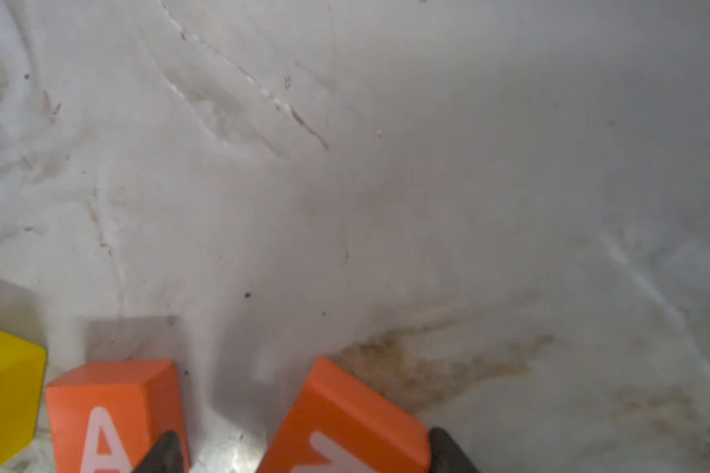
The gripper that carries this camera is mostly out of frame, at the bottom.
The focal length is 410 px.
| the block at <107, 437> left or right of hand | Left |
